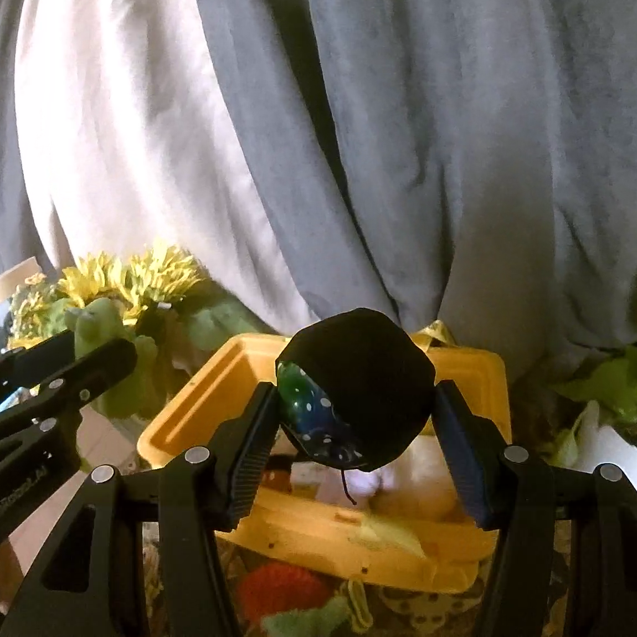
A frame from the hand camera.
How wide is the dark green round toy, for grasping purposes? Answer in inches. 2.1 in
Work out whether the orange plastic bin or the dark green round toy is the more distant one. the orange plastic bin
